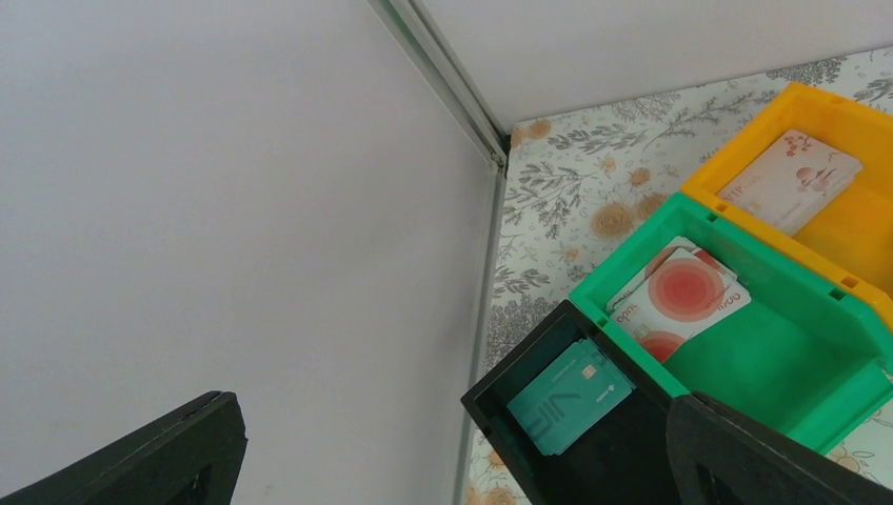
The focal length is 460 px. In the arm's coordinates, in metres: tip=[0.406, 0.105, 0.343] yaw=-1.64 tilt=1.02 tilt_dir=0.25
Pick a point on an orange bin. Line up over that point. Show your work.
Orange bin: at (841, 246)
Where the gripper would land: (656, 476)
Offset right in the picture ≈ 0.170 m
Offset up in the picture ≈ 0.157 m
Picture right, in the arm's axes = (cos(yaw), sin(yaw)) = (cos(-1.64), sin(-1.64)) = (-0.069, -0.998)
Picture up, in the arm's axes = (-sin(yaw), cos(yaw)) = (0.998, -0.069)
Move = offset right * picture right + offset up * picture up = 0.170 * (-0.069, -0.998) + 0.157 * (0.998, -0.069) = (0.145, -0.180) m
Target = tip + move = (0.406, 0.105) + (0.145, -0.180) = (0.551, -0.075) m
Distance to move = sqrt(0.145^2 + (-0.180)^2) = 0.231 m
Lined up before the move (within 0.02 m)? 0.231 >= 0.02, so no
